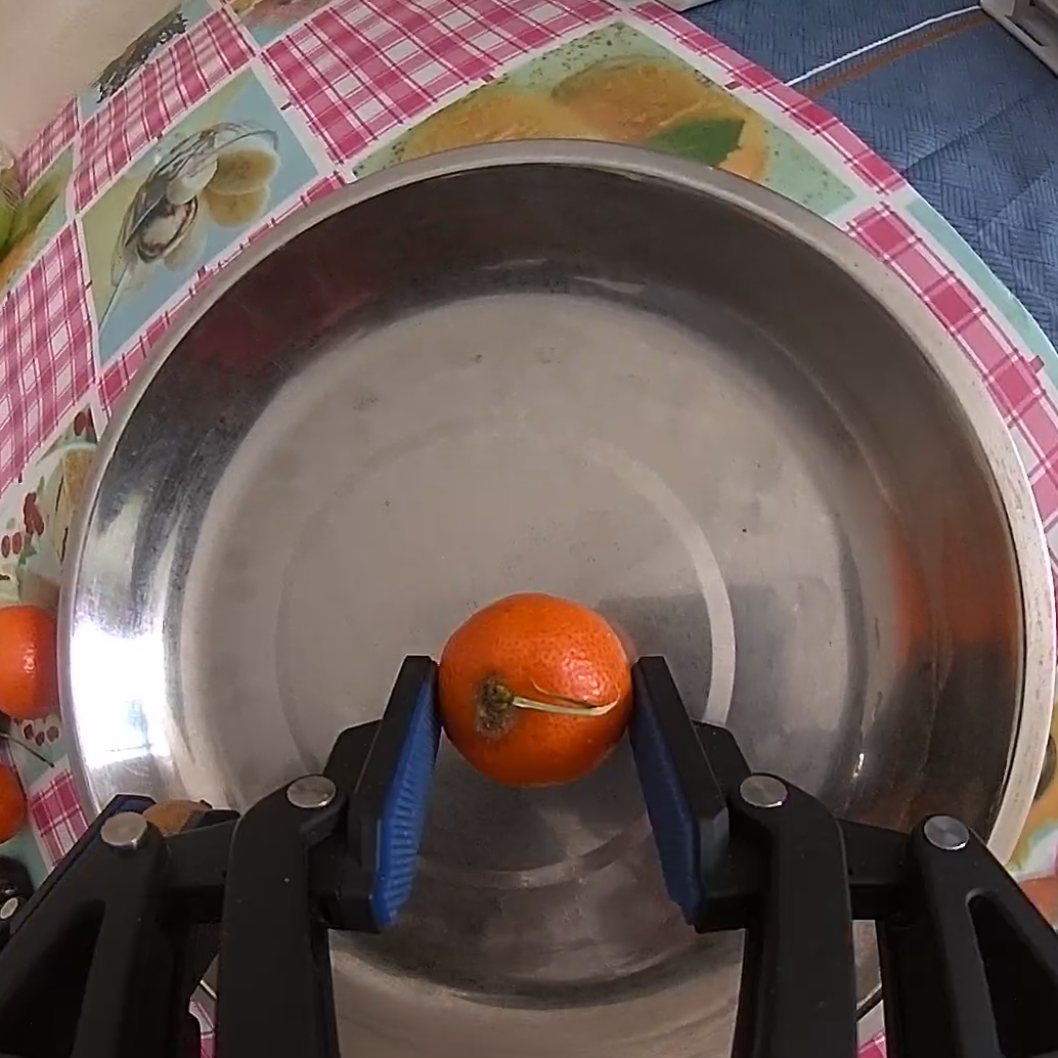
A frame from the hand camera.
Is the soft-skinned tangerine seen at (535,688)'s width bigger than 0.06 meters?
no
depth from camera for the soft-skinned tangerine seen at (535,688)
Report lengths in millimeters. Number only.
100
